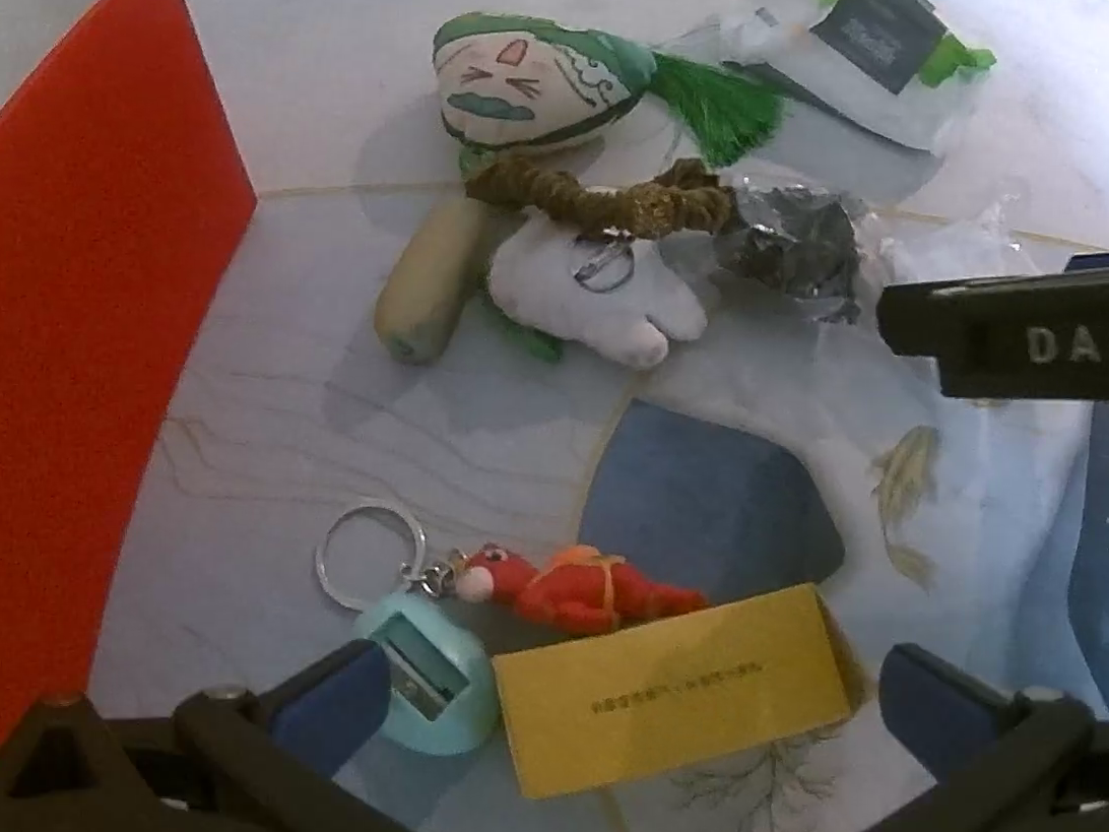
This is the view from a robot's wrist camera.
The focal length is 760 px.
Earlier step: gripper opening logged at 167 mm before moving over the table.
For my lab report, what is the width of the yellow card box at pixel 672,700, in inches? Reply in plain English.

Something like 1.1 inches.

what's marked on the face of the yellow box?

a line of small dark print

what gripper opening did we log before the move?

The logged gripper opening was 167 mm.

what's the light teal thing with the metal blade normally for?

It's for sharpening pencils.

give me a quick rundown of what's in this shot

Gripper jaws over a pale patterned surface with a yellow box, a teal sharpener, a red figure keychain, a plush with a green tassel, a brown scrunchie, a beige roll and some clear plastic wrapping.

